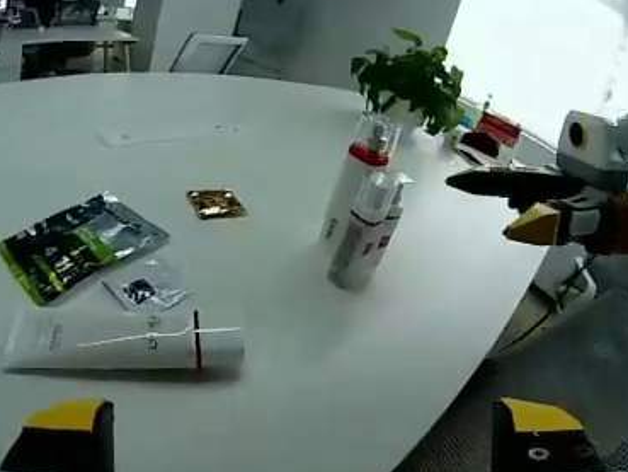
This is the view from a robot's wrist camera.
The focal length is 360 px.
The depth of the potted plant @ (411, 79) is 97.0 cm.
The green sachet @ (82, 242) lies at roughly 30.7 cm from the camera.
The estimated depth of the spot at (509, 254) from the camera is 59.9 cm.
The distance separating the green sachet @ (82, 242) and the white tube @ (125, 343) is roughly 15.0 cm.
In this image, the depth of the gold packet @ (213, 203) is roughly 44.6 cm.
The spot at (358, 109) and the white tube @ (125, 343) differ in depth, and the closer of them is the white tube @ (125, 343).
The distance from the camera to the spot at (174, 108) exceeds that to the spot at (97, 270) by 45.4 cm.
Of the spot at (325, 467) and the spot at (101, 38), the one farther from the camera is the spot at (101, 38).
